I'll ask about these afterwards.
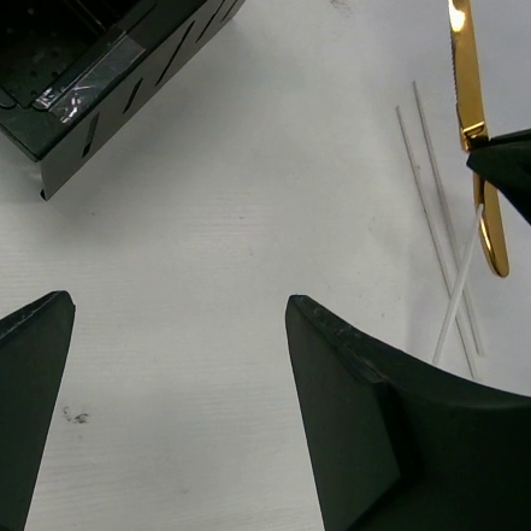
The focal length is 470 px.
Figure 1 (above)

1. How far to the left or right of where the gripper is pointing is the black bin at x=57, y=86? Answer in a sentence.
Seen from the wrist camera, the black bin at x=57, y=86 is offset from the fingertips by 0.046 m left.
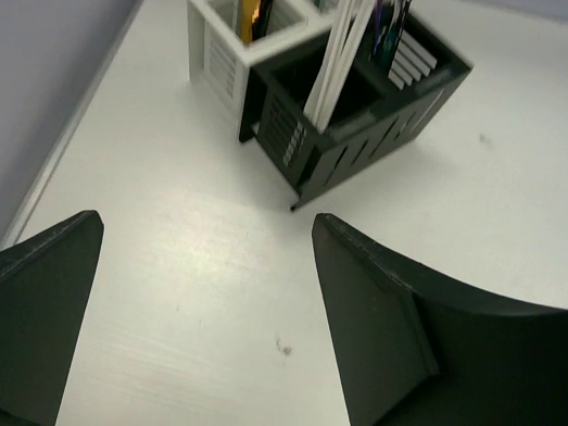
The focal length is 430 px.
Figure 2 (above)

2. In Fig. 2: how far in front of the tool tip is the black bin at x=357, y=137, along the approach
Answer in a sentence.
The approach-axis offset between the TCP and the black bin at x=357, y=137 is 0.174 m.
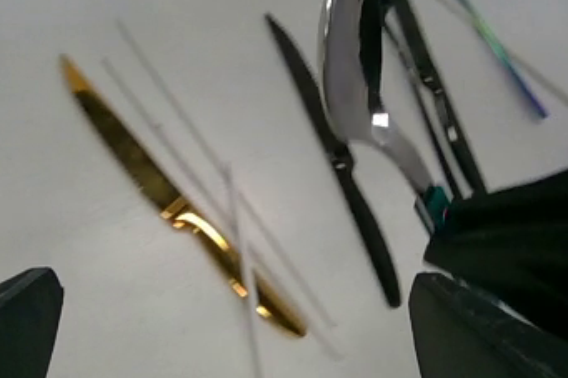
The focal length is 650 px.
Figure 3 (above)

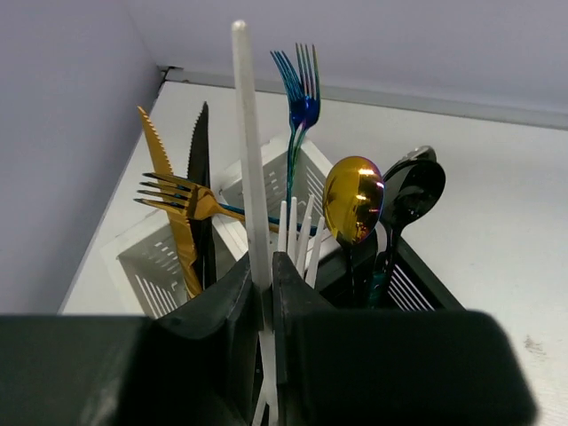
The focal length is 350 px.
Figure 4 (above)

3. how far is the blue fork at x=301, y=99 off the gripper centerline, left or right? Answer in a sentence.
Measured left/right from the fingertips, the blue fork at x=301, y=99 sits 0.020 m right.
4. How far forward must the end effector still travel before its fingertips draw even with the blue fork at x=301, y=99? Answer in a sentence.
In the pointing direction, the distance still to close between the jaws and the blue fork at x=301, y=99 is 0.151 m.
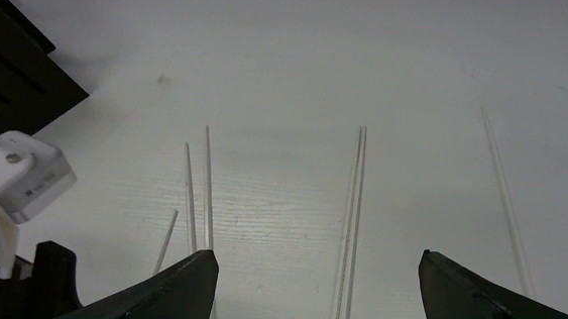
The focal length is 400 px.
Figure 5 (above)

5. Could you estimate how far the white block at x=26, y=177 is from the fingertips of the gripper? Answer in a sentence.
The gap from the gripper tips to the white block at x=26, y=177 is around 0.161 m.
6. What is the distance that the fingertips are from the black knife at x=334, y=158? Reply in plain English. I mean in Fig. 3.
Straight-line range from the fingertips to the black knife at x=334, y=158: 0.299 m.
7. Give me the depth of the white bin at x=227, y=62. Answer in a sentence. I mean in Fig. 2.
The depth of the white bin at x=227, y=62 is 0.420 m.
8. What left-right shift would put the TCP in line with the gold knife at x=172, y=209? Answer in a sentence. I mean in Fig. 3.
The left-right offset of the gold knife at x=172, y=209 with respect to the end effector is 0.045 m left.
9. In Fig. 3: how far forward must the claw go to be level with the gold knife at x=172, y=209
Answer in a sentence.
Along the gripper's pointing direction, the gold knife at x=172, y=209 lies ahead of the fingertips by 0.158 m.
